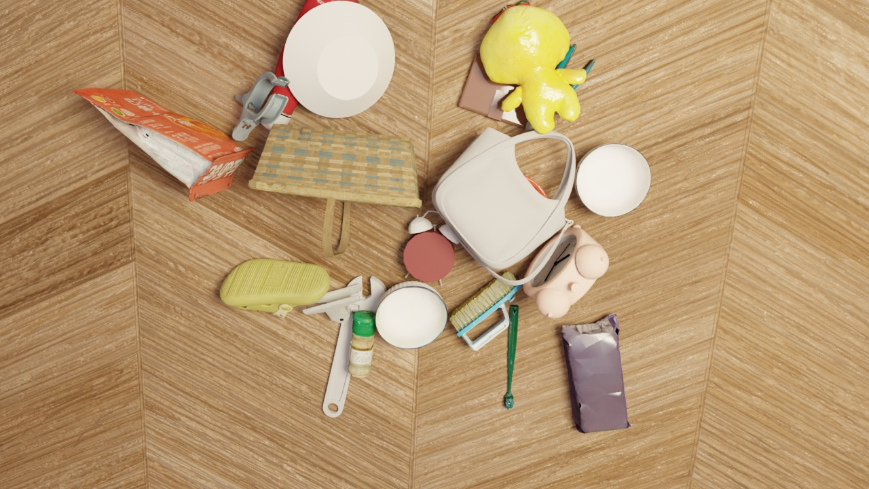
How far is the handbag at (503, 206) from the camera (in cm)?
94.7
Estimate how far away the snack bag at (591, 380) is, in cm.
105.0
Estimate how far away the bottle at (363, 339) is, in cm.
105.0
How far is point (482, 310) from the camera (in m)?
1.01
